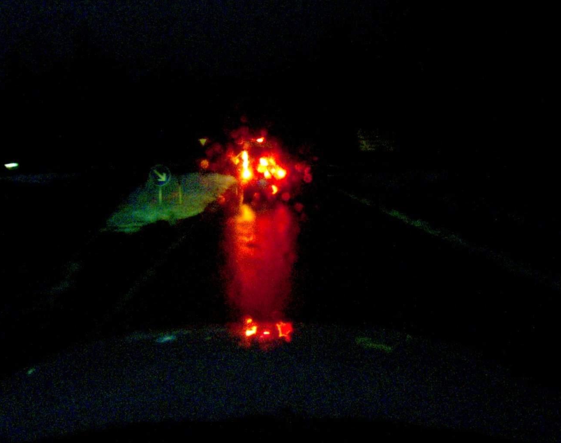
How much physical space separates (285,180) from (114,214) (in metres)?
6.73

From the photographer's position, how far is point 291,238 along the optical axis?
832 centimetres

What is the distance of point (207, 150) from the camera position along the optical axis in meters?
32.6

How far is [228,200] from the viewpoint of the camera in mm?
15644

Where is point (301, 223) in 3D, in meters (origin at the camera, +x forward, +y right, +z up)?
(10.16, 0.48, -0.04)

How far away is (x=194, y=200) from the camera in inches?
524

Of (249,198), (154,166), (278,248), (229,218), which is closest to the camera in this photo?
(278,248)

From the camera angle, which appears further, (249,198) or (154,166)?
(249,198)

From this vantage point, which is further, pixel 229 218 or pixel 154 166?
pixel 154 166

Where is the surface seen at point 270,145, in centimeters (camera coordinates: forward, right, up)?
(2800, -64, 503)

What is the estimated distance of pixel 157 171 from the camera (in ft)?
38.3

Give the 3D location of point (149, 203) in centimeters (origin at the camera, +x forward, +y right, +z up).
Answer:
(1194, -376, 48)

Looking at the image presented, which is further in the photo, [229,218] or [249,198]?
[249,198]

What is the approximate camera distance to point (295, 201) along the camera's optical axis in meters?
15.7

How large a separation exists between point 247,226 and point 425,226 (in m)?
3.97

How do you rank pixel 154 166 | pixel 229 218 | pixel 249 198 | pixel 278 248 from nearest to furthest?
pixel 278 248, pixel 229 218, pixel 154 166, pixel 249 198

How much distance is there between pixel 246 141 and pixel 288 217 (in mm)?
17792

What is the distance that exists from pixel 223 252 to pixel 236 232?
183 cm

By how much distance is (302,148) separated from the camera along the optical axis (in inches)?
2749

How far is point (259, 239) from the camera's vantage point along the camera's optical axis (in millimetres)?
8167

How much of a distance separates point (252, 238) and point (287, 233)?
864mm

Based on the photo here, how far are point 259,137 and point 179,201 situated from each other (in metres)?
15.8

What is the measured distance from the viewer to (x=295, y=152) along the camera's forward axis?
69544mm
